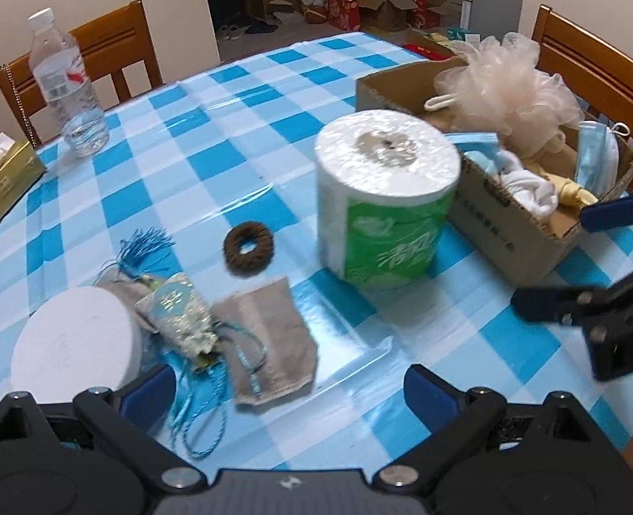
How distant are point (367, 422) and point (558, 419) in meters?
0.167

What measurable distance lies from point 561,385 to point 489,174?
180 mm

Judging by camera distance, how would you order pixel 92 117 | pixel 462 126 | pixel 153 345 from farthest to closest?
pixel 92 117
pixel 462 126
pixel 153 345

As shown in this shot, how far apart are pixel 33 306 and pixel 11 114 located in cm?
189.3

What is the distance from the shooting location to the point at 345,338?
10.29 inches

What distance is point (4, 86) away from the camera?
0.555m

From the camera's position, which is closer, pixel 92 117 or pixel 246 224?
pixel 246 224

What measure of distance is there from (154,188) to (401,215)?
0.281 meters

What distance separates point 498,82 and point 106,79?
2.040m

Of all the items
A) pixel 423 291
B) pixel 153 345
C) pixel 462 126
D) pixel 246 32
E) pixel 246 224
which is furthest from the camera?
pixel 246 32

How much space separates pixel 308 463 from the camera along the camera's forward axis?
207 millimetres

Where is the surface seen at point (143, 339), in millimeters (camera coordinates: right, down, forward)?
(-112, 52, 218)

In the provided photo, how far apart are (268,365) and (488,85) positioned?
329 mm

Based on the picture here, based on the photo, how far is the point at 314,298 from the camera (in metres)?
0.283

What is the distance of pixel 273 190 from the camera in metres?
0.361

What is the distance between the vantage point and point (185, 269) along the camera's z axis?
12.02 inches

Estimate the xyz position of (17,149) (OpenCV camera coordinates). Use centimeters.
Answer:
(-41.2, -16.1, 37.5)

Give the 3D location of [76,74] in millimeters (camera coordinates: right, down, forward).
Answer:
(-294, -237, 352)

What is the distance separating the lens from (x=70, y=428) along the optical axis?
7.4 centimetres

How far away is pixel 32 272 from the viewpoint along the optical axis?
0.311 metres

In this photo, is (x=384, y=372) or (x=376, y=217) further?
(x=384, y=372)

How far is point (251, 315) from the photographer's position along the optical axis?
0.255 metres
